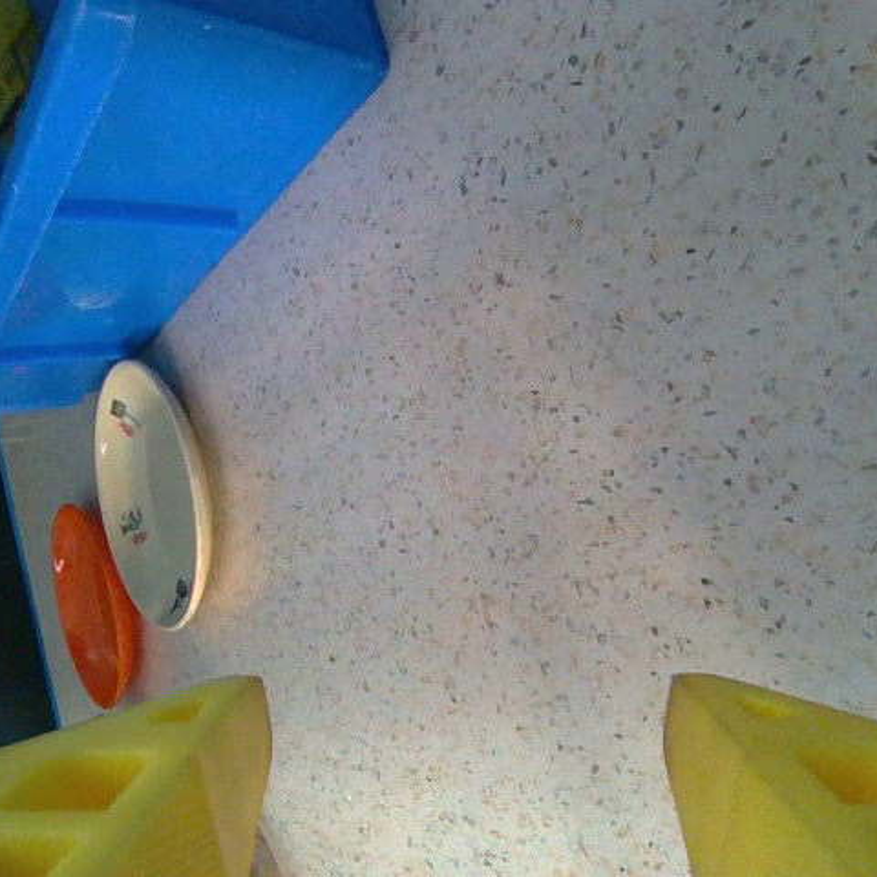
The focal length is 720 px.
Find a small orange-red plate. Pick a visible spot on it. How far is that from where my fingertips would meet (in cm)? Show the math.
Where the fingertips would meet: pixel (466, 711), depth ≈ 9.3 cm
Small orange-red plate: pixel (97, 612), depth ≈ 53.4 cm
Ahead = object depth - fingertip depth = 53.4 - 9.3 = 44.1 cm
Right of the fingertips ≈ -27.0 cm
Down from the fingertips ≈ 9.1 cm
Distance = sqrt(ahead^2 + right^2 + down^2) = sqrt(44.1^2 + (-27.0)^2 + 9.1^2) = 52.5 cm
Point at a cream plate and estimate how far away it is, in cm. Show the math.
Pixel: (150, 475)
Edges: (132, 362), (173, 629)
Size in the image = sqrt((173 - 132)^2 + (629 - 362)^2) = 270 px
Real size ≈ 14.7 cm
Distance = focal length * real size / size in the image = 720 * 14.7 / 270 = 39.2 cm
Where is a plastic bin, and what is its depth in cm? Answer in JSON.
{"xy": [170, 117], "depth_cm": 20.9}
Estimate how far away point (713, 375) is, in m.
0.163
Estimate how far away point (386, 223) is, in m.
0.240
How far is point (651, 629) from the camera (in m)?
0.184
